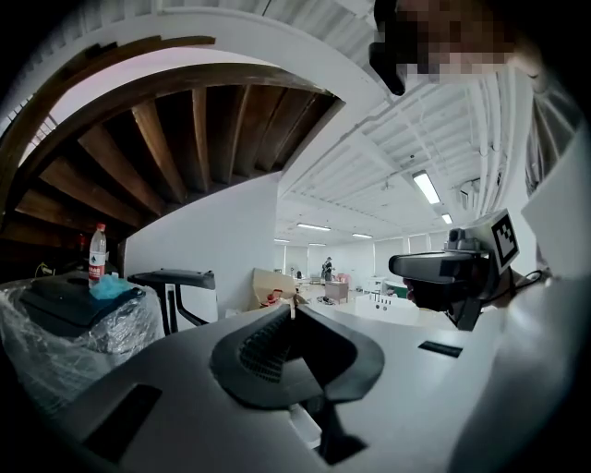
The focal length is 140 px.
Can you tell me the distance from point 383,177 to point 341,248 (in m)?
5.10

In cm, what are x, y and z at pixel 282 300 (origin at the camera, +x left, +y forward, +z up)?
(10.0, 112.9, -56.0)

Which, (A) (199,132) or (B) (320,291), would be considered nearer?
(A) (199,132)

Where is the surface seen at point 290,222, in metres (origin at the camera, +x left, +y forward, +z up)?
(0.106, 4.319, 0.423)

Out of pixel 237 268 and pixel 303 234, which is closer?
pixel 237 268

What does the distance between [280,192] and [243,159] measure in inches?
41.60

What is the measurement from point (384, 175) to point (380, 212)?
170.1 centimetres

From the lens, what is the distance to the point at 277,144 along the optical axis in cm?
126.5

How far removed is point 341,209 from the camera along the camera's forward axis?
10.655 feet

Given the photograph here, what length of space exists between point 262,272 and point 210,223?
842mm

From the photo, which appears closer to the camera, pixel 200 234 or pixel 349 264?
pixel 200 234

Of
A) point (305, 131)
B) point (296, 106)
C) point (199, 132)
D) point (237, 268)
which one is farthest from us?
point (237, 268)

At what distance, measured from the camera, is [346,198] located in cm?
278.4

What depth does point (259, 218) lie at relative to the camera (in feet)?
5.65

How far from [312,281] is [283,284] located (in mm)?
4721

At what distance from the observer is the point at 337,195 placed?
2725mm

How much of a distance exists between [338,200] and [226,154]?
2.50 meters

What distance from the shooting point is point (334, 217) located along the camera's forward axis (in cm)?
384.9

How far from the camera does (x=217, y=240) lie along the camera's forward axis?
1.45 meters

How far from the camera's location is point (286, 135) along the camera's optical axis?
1.14 meters

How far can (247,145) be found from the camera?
1098 mm

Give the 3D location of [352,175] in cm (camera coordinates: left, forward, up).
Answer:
(-94.1, 204.4, 96.2)

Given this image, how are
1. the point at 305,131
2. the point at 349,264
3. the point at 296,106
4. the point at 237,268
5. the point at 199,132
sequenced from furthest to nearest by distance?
the point at 349,264
the point at 237,268
the point at 305,131
the point at 296,106
the point at 199,132
